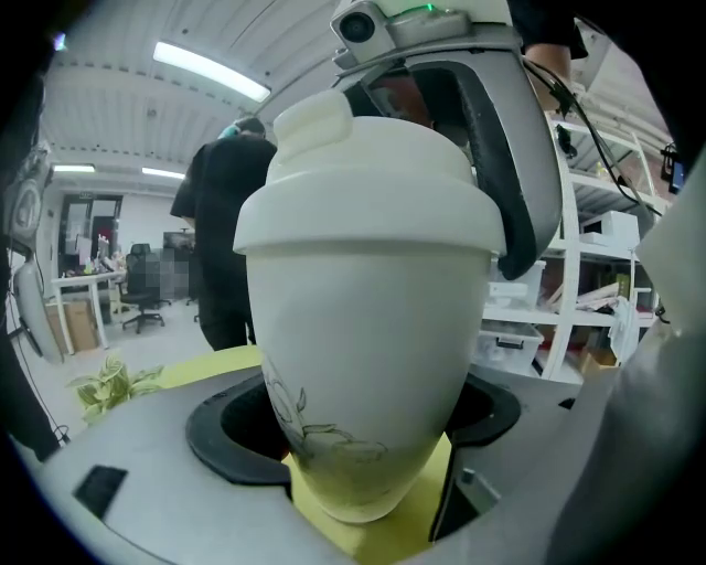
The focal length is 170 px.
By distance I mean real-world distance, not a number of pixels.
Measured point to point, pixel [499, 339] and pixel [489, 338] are 6.3 cm apart.
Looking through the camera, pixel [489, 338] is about 86.4 cm away.
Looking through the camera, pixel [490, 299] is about 88.4 cm away.
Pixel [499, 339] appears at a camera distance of 82.2 cm.
